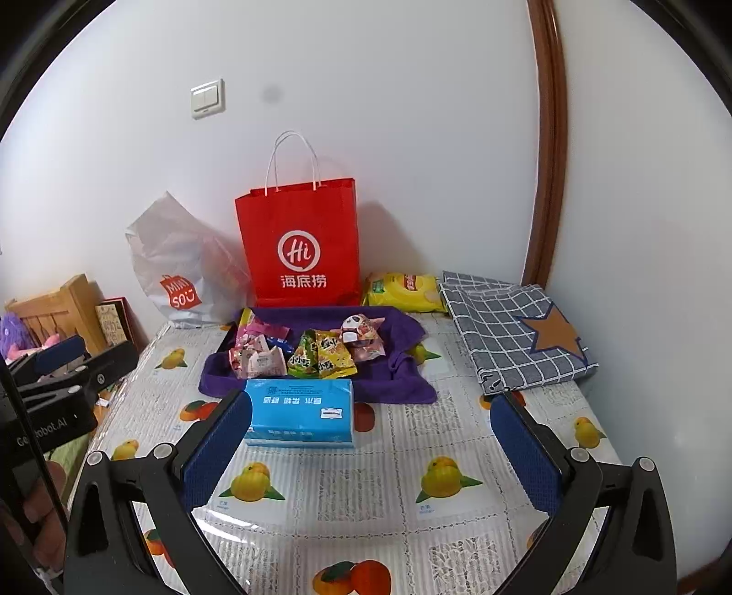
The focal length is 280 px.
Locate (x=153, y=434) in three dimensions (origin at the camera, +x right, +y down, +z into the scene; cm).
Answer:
(-35.8, 20.2, 32.6)

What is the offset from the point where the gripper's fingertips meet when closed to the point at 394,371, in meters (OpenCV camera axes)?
(0.034, 0.056, 0.297)

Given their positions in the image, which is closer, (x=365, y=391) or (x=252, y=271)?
(x=365, y=391)

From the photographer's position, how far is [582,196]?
0.447m

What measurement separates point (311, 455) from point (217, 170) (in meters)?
0.614

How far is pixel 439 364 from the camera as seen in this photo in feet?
1.535

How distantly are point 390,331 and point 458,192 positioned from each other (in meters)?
0.355

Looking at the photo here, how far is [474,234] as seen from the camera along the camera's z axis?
0.641 metres

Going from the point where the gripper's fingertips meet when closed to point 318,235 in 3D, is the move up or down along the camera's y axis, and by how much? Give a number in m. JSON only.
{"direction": "up", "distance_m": 0.174}

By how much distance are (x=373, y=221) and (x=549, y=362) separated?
0.470 meters

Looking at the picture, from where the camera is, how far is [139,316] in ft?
2.358

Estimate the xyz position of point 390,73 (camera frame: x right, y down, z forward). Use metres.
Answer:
(0.040, -0.499, 0.434)

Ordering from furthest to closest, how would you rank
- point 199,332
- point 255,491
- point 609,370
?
point 199,332
point 609,370
point 255,491

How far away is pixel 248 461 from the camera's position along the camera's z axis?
0.317 m

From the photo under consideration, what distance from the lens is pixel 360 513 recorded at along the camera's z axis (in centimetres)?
26.3

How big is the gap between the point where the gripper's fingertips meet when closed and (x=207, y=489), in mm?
86

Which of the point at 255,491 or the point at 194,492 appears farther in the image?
the point at 255,491

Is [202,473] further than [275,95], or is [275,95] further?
[275,95]

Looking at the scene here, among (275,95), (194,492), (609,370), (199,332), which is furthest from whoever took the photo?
(199,332)

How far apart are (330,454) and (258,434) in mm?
97

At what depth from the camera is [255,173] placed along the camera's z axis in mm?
538

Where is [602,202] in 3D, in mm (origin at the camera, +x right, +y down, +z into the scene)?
(460, -217, 389)

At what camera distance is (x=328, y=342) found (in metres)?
0.429

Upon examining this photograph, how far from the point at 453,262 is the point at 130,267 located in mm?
949

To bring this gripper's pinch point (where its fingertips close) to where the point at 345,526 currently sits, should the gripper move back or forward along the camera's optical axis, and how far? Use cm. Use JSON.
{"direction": "forward", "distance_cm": 11.9}

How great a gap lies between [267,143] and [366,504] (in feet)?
2.201

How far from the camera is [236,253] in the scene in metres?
0.634
